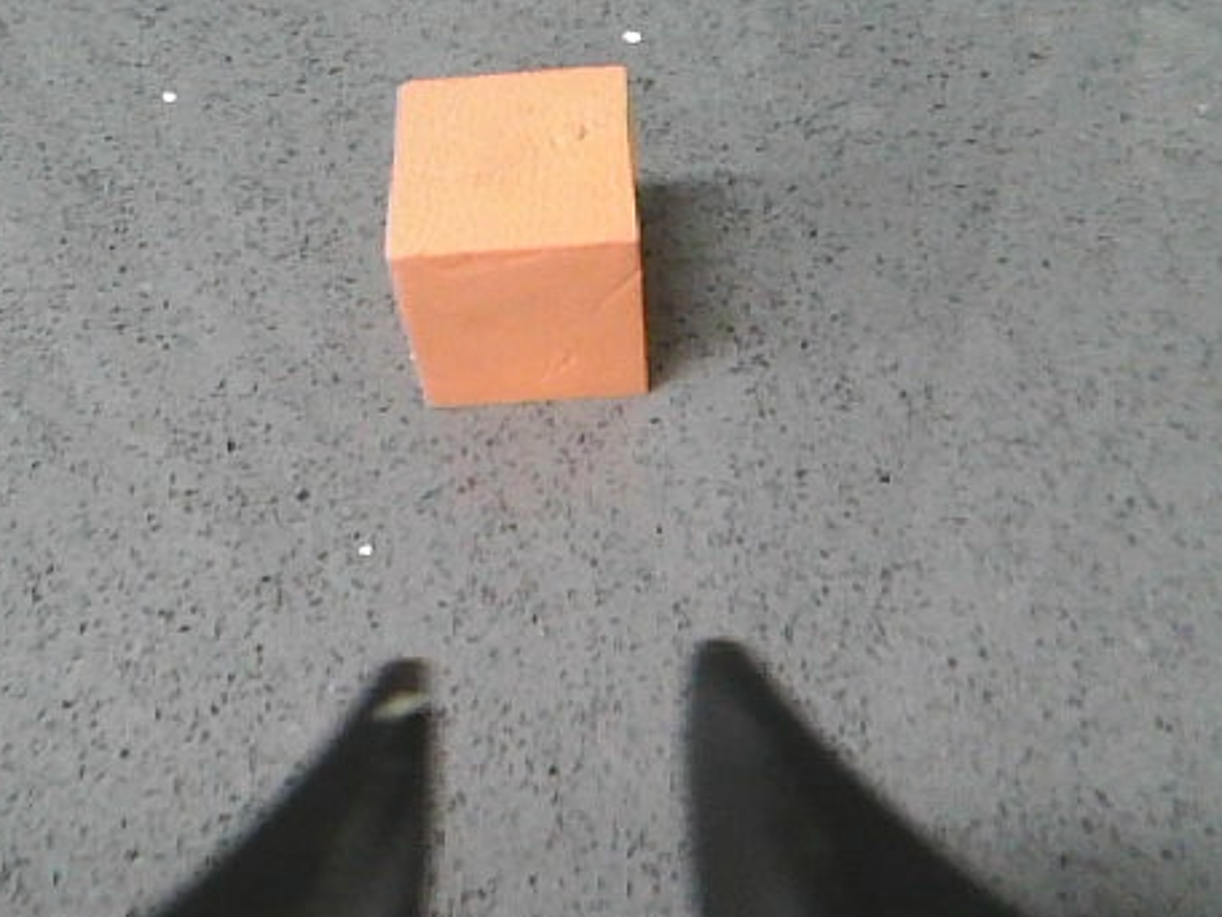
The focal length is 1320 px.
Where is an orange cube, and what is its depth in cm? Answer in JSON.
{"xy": [513, 245], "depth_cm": 30.6}
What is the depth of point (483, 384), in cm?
34.7
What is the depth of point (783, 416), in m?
0.345
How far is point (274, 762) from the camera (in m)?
0.301
